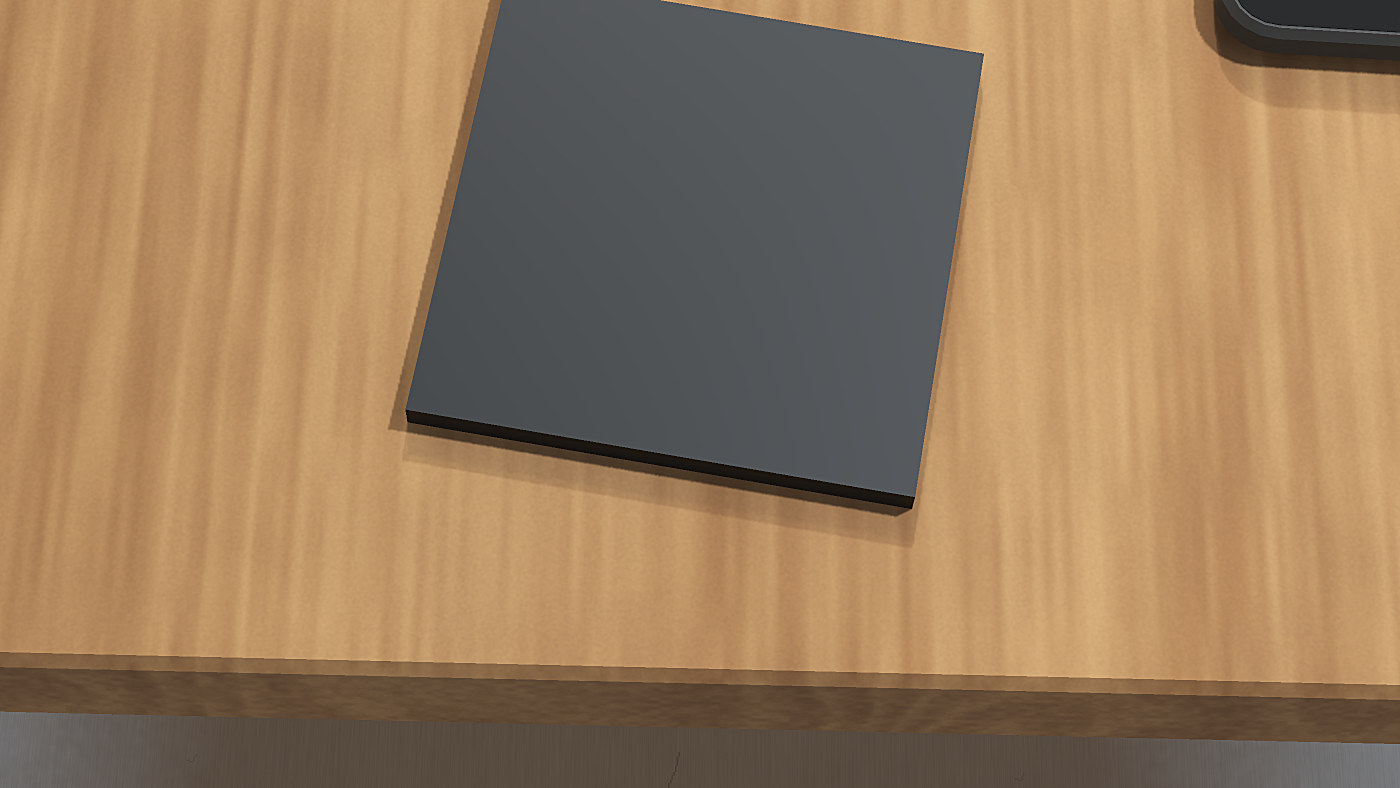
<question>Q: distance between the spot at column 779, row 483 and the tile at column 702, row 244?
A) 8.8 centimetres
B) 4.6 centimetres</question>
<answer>B</answer>
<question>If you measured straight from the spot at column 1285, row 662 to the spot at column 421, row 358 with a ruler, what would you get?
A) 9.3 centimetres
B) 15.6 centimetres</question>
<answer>B</answer>
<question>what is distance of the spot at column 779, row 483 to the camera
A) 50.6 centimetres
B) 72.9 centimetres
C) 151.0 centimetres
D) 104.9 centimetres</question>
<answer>A</answer>
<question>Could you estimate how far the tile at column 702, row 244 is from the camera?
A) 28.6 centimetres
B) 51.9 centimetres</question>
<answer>B</answer>
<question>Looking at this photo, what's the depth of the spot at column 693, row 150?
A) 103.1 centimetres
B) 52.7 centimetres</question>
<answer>B</answer>
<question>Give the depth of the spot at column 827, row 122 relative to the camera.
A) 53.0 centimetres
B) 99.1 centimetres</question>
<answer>A</answer>
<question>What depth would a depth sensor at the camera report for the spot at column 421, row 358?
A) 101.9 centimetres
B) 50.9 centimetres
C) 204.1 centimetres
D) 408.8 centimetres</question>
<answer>B</answer>
